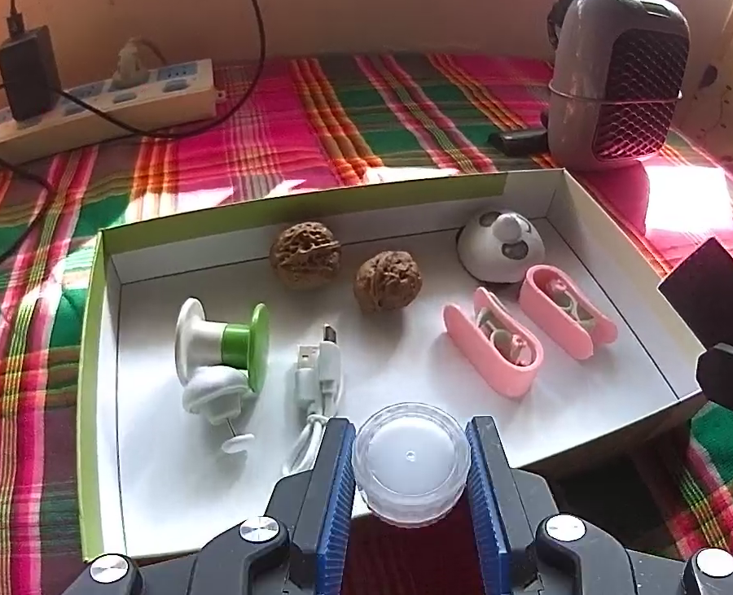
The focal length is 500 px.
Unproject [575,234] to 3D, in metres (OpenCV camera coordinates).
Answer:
(0.113, -0.035, 0.255)

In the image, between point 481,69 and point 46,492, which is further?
point 481,69

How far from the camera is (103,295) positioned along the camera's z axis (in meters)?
0.19

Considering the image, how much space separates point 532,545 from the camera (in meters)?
0.07

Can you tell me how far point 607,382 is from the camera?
20.0cm

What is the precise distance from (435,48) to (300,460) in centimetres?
45.6

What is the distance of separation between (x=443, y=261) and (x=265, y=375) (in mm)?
107

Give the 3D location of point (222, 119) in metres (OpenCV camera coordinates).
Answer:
(-0.107, -0.130, 0.342)

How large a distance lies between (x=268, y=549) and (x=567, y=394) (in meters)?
0.16

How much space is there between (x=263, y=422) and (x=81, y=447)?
71 mm

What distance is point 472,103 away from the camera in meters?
0.40

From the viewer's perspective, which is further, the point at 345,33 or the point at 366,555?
the point at 345,33

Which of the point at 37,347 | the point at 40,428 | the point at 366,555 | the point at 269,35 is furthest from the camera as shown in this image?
the point at 269,35

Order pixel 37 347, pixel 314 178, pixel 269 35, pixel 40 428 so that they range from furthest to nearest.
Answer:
pixel 269 35
pixel 314 178
pixel 37 347
pixel 40 428

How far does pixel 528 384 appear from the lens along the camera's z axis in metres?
0.19

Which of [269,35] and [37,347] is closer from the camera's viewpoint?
[37,347]

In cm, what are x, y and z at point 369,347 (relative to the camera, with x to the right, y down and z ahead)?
(0.1, 2.1, 20.9)

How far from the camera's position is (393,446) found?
11.1cm

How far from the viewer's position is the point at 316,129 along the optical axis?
1.129 ft

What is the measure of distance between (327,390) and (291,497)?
9.0 centimetres

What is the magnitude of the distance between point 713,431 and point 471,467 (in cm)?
15.6

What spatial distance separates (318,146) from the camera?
32.6 centimetres

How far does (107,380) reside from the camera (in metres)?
0.18
